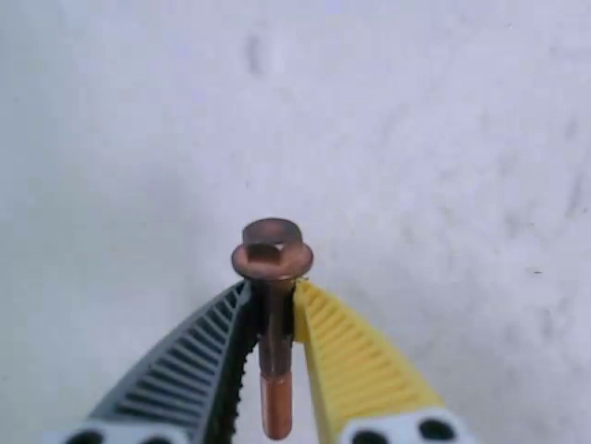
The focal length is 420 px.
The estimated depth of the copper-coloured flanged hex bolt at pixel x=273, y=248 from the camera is 10.5 cm.
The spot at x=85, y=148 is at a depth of 18.6 cm.
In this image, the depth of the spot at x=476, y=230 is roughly 16.9 cm.
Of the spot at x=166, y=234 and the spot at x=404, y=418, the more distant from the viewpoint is the spot at x=166, y=234.
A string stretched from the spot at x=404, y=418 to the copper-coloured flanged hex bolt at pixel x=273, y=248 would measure 4.8 cm.
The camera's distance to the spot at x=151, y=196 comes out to 18.6 cm.
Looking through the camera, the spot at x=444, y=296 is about 17.5 cm away.
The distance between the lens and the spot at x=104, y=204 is 18.9 cm.
